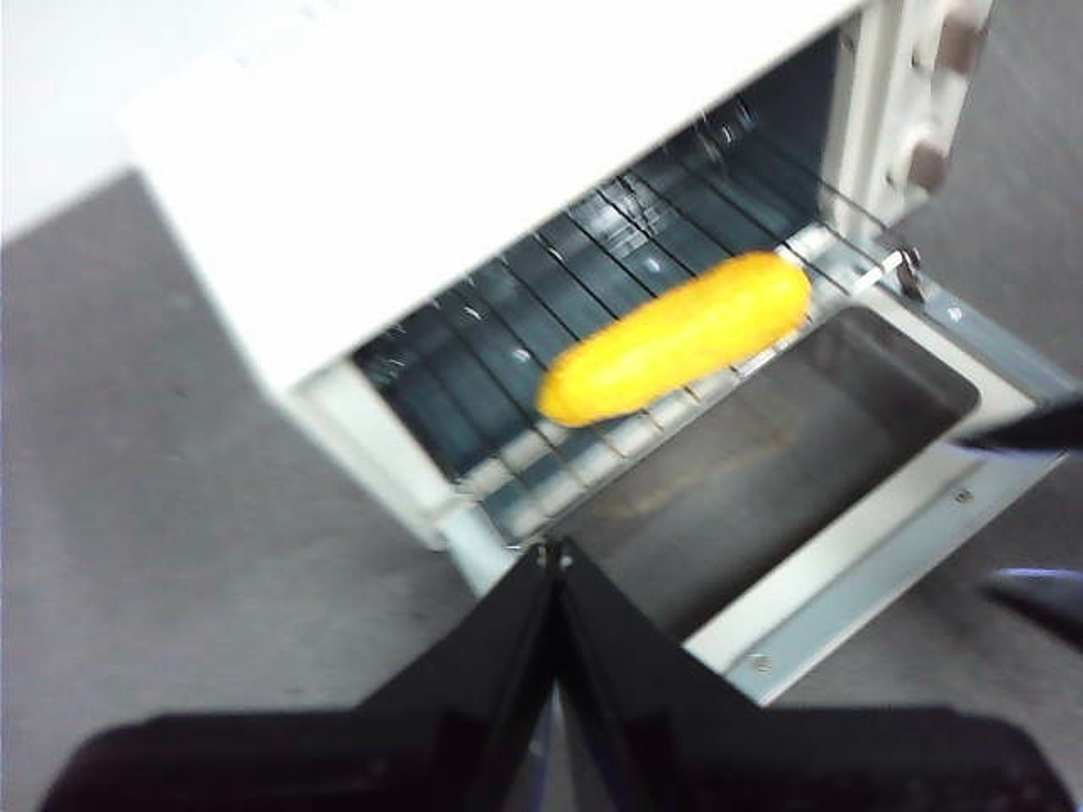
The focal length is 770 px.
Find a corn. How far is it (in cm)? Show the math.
Pixel: (728, 313)
Edges: (649, 301), (693, 381)
Size in the image = √((693 - 649)² + (381 - 301)²) = 91 px
Real size ≈ 4.5 cm
Distance from the camera = focal length · real size / size in the image = 770 · 4.5 / 91 = 38.1 cm
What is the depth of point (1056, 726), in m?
0.34
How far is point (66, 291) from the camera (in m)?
0.62
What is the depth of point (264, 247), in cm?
29.6
